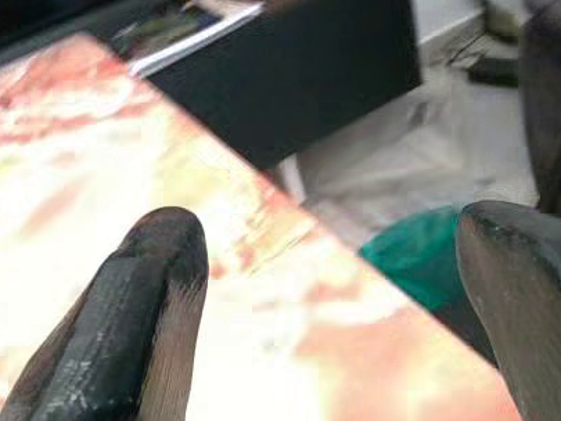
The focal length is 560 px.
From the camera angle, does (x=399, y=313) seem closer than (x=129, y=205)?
Yes

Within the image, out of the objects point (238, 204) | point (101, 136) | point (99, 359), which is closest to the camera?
point (99, 359)

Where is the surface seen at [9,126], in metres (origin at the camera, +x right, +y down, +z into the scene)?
(-0.266, -0.082, 0.541)

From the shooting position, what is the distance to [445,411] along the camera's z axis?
0.662ft

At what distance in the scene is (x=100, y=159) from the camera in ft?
1.412

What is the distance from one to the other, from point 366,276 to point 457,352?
5.7cm

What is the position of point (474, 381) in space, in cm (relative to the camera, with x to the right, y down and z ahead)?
(7.1, 6.2, 20.8)

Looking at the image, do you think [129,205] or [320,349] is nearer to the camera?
[320,349]

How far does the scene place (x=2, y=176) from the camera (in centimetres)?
45.6

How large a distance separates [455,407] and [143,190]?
0.248 metres

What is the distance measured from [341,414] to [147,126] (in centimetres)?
31.4

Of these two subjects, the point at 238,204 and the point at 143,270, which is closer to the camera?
the point at 143,270

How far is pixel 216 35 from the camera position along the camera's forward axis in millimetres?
1104

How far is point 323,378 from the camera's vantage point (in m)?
0.226

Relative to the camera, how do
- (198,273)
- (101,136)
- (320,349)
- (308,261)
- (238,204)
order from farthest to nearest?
(101,136), (238,204), (308,261), (320,349), (198,273)

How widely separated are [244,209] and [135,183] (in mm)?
100

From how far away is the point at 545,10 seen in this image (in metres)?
0.899

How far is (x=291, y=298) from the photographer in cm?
26.4

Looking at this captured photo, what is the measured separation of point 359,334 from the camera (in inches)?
9.38

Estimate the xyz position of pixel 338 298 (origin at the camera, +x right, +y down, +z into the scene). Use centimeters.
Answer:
(2.6, 4.0, 25.7)

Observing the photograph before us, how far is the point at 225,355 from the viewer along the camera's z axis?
9.75 inches

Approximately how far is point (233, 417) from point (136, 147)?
0.865 ft
